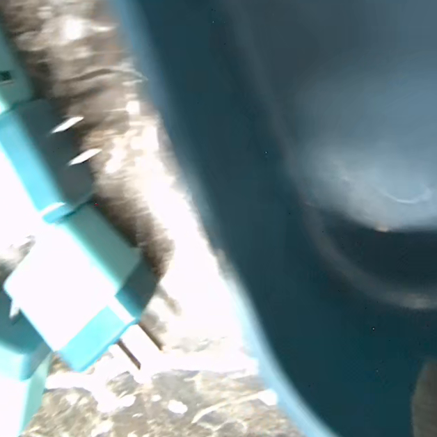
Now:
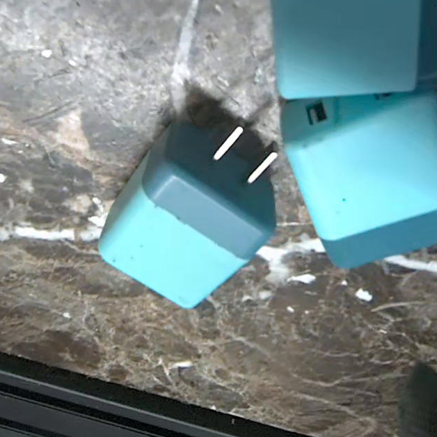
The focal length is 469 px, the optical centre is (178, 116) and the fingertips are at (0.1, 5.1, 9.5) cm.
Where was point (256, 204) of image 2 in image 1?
[14, 333]
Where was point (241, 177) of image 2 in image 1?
[6, 316]
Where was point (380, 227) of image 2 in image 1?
[82, 326]
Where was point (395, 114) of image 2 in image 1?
[47, 238]
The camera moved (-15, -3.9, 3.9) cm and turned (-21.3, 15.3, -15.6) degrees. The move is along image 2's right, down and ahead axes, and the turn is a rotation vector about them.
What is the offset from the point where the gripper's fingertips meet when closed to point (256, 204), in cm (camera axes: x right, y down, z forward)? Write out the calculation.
Match in image 1: (14, 333)
Lens distortion: small
With the camera's turn undone = (14, 333) rotated by (21.3, -15.3, 15.6) degrees = (-158, 92)
Disparity in x = -158 − 256 = -414 px
Pixels from centre = -158 − 178 = -336 px
Depth = (focal length × move right − pixels from centre × move ahead) ÷ disparity = (469 × (-15) − (-336) × 3.9) ÷ (-414) = (-7035 − (-1310.4)) ÷ (-414) = -5724.6 ÷ (-414) = 13.8 cm
Right of the camera ≈ 2.3 cm
Down from the camera ≈ 2.4 cm
From the fingertips = (right, down, depth) − fingertips = (2.3, 2.4, 13.8) − (0.1, 5.1, 9.5) = (2.2, -2.7, 4.3) cm
Between the fingers? no
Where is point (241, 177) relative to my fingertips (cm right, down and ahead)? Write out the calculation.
Match in image 1: (6, 316)
Lens distortion: small
With the camera's turn undone = (6, 316) rotated by (21.3, -15.3, 15.6) degrees = (-166, 73)
Disparity in x = -166 − 241 = -407 px
Pixels from centre = -166 − 178 = -344 px
Depth = (focal length × move right − pixels from centre × move ahead) ÷ disparity = (469 × (-15) − (-344) × 3.9) ÷ (-407) = (-7035 − (-1341.6)) ÷ (-407) = -5693.4 ÷ (-407) = 14.0 cm
Right of the camera = (x − centre x) × depth ÷ focal length = (241 − 178) × 14.0 ÷ 469 = 1.9 cm
Down from the camera = (y − centre y) × depth ÷ focal length = (177 − 116) × 14.0 ÷ 469 = 1.8 cm
From the fingertips = (right, down, depth) − fingertips = (1.9, 1.8, 14.0) − (0.1, 5.1, 9.5) = (1.8, -3.3, 4.5) cm
Between the fingers? no
